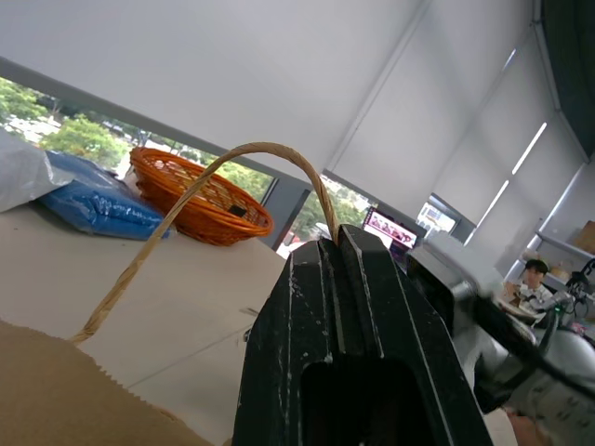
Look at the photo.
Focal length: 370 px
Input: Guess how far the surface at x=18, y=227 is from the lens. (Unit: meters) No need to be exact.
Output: 0.38 meters
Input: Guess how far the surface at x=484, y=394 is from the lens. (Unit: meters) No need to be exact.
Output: 0.25 meters
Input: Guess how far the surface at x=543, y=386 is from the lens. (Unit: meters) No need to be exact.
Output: 0.24 meters
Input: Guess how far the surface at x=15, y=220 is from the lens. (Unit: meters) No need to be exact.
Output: 0.39 meters
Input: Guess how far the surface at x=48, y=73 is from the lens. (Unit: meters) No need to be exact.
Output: 0.63 meters
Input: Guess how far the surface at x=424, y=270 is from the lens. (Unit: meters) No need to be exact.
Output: 0.19 meters
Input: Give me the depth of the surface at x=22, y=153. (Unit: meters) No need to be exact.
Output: 0.37 meters
